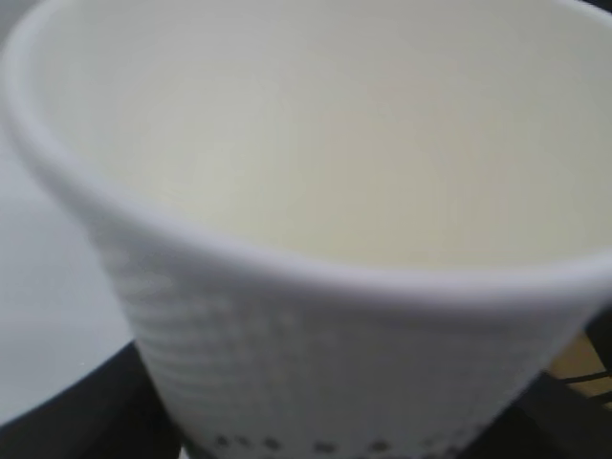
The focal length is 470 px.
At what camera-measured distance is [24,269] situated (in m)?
0.265

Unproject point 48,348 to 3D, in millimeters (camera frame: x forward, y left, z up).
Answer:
(226, 123, -64)

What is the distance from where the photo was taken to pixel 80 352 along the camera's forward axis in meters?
0.226

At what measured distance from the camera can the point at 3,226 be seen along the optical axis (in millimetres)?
290

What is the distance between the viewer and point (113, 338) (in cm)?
23.2

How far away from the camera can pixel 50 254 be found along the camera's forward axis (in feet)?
0.905

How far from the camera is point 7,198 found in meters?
0.311

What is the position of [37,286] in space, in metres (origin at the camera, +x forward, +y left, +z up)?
(0.256, 0.145, -0.039)

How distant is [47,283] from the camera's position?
0.258m

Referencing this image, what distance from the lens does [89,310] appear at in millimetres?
246

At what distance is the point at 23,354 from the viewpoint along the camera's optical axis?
0.729 ft
